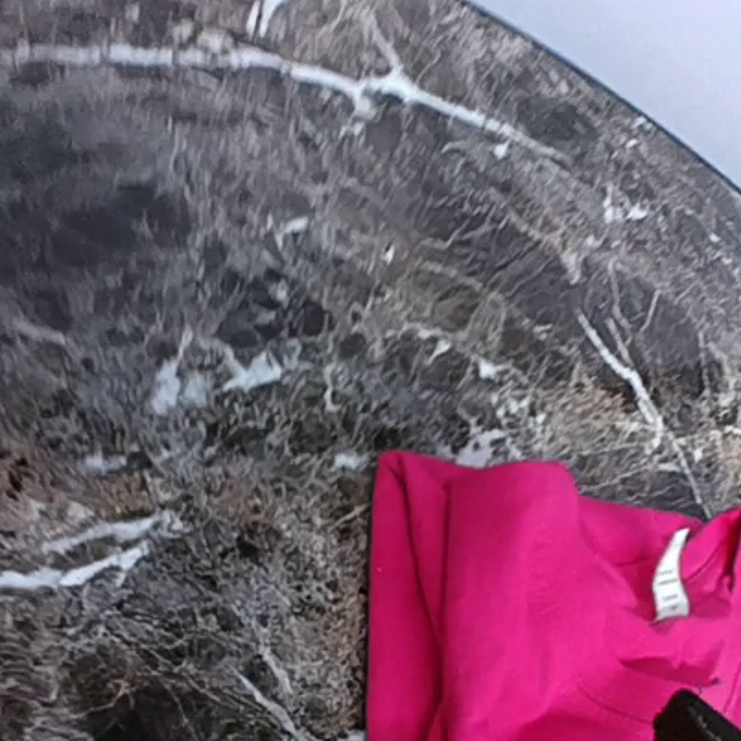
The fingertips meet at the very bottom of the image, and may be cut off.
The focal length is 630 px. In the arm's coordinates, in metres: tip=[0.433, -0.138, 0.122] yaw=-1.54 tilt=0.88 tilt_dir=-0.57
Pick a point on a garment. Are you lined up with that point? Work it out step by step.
Garment: pixel (526, 668)
Where the gripper would land if lowered straight down: (227, 663)
Error right in the image ~ 0.081 m
Error up in the image ~ -0.003 m
Image right, in the arm's axes = (cos(yaw), sin(yaw)) = (cos(-1.54), sin(-1.54)) = (0.031, -1.000)
Image up, in the arm's axes = (-sin(yaw), cos(yaw)) = (1.000, 0.031)
Move = error right * image right + error up * image up = 0.081 * (0.031, -1.000) + (-0.003) * (1.000, 0.031) = (0.000, -0.081) m
New position = tip + move = (0.433, -0.138) + (0.000, -0.081) = (0.433, -0.219) m
Distance to move = sqrt(0.000**2 + (-0.081)**2) = 0.081 m
Lined up (within 0.02 m)? 0.081 >= 0.02, so no
